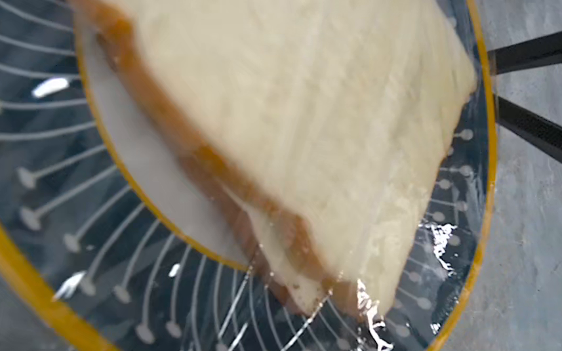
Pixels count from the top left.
The spot at (427, 97) lies at roughly 16 centimetres from the camera.
Between the spot at (364, 133) and the spot at (549, 146), the one lying at greater depth is the spot at (549, 146).
The range from the camera to the spot at (269, 114) is 12 centimetres.
